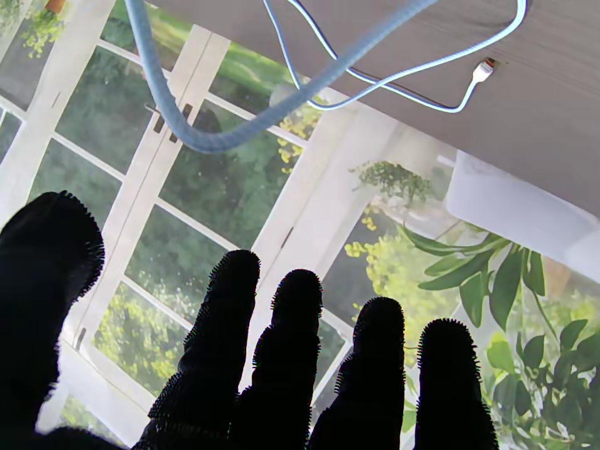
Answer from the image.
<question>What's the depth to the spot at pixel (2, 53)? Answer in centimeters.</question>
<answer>about 71.0 centimeters</answer>
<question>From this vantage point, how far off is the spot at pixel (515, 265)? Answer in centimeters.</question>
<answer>about 47.6 centimeters</answer>
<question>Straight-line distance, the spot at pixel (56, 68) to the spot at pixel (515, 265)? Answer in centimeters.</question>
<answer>about 90.1 centimeters</answer>
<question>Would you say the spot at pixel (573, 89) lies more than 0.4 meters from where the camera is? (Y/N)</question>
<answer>N</answer>
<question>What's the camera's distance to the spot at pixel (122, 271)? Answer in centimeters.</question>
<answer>about 63.3 centimeters</answer>
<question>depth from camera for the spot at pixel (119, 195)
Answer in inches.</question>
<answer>about 25.1 inches</answer>
